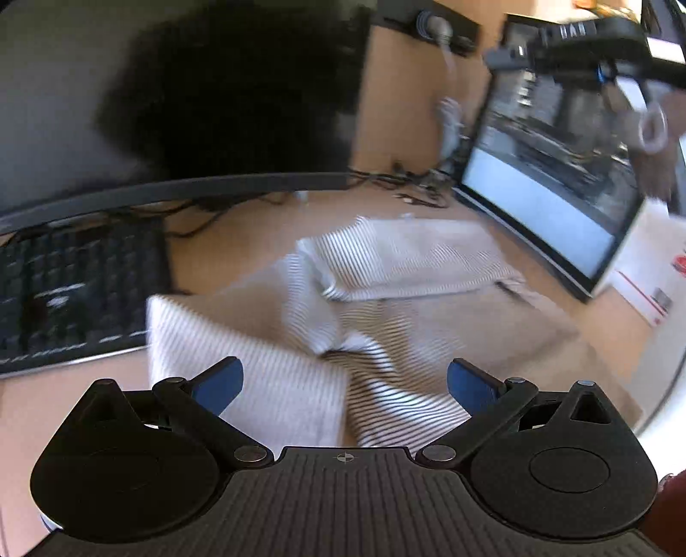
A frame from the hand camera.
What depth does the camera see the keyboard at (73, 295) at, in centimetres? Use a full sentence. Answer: In this image, the depth of the keyboard at (73, 295) is roughly 20.4 centimetres.
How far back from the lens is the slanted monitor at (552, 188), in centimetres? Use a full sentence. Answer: From the lens, the slanted monitor at (552, 188) is about 43.2 centimetres away.
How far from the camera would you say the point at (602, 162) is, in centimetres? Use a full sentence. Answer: The estimated depth of the point at (602, 162) from the camera is 33.7 centimetres.
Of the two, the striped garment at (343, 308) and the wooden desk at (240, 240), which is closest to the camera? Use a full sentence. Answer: Comparing the striped garment at (343, 308) with the wooden desk at (240, 240), the nearer to the camera is the striped garment.
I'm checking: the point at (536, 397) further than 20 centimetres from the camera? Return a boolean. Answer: False
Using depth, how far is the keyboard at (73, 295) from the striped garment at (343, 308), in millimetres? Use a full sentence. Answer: The estimated distance from the striped garment at (343, 308) to the keyboard at (73, 295) is 253 millimetres.
